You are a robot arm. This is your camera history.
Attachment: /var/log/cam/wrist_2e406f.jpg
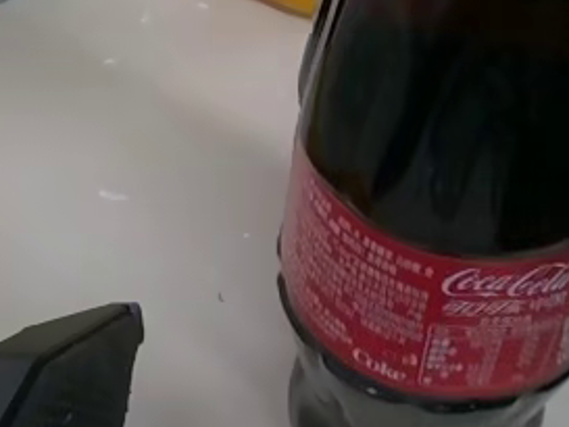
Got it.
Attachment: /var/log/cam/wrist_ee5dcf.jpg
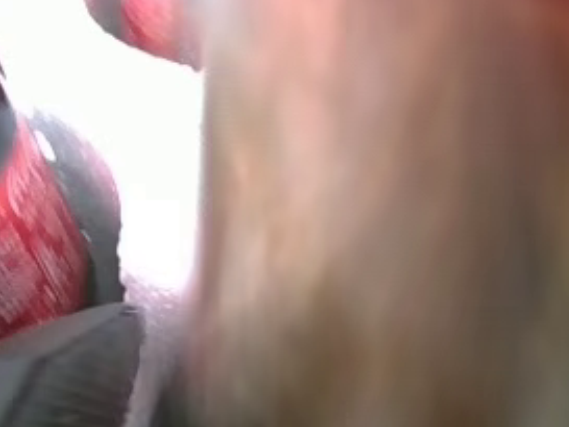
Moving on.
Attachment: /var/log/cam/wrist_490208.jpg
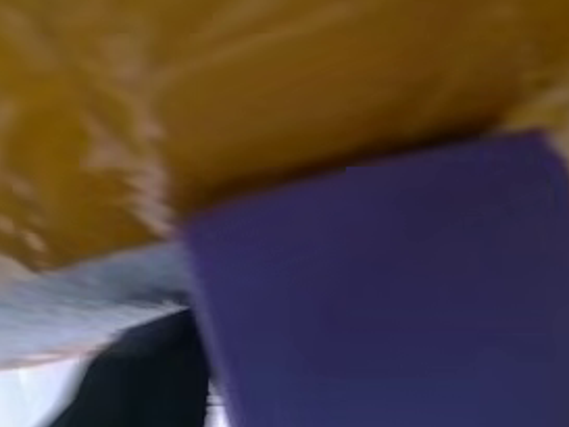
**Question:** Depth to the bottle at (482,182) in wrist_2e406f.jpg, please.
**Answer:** 9.9 centimetres

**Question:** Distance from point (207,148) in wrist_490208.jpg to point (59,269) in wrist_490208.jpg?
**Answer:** 3.6 centimetres

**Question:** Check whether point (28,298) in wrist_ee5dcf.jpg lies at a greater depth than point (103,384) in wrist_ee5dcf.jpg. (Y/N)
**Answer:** Y

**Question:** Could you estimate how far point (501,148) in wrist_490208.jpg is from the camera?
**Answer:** 7.1 centimetres

